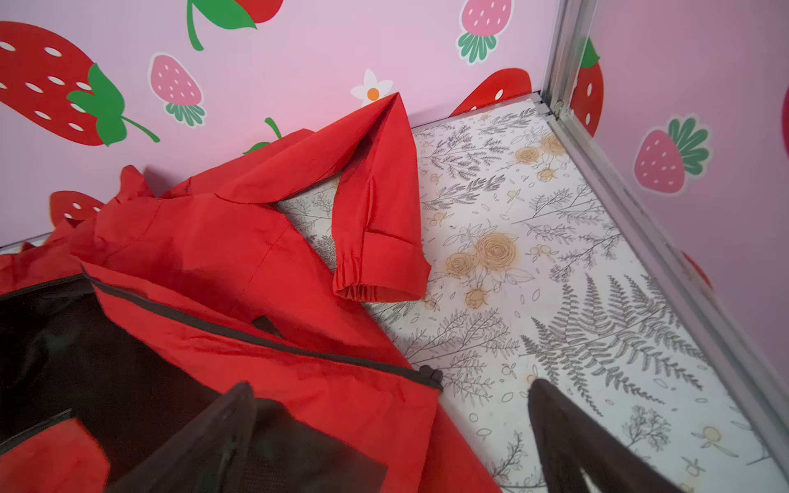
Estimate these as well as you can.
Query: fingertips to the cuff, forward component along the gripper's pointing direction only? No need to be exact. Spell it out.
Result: One hundred fifty-four millimetres
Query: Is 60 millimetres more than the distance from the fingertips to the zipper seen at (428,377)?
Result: No
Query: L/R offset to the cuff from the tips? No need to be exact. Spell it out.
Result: Four millimetres left
